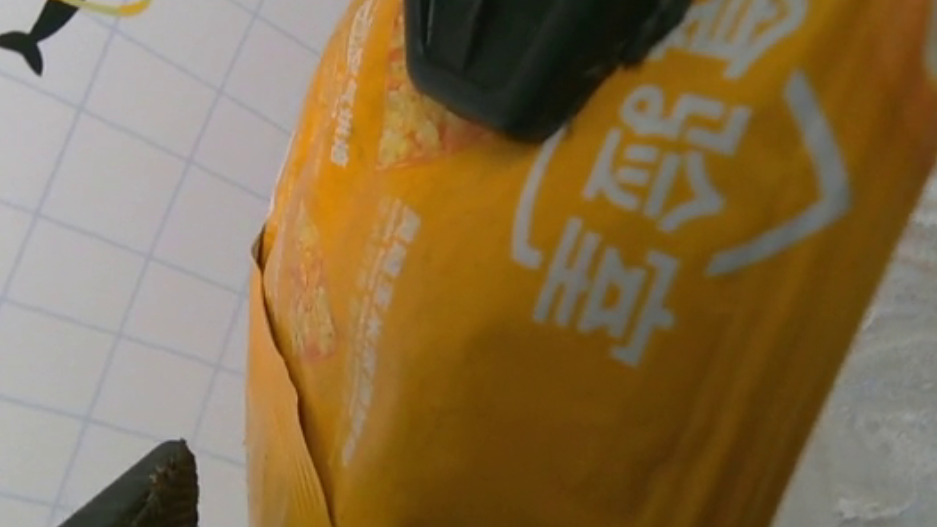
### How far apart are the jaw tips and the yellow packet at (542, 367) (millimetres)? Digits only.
51

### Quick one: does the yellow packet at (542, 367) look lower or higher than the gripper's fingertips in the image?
higher

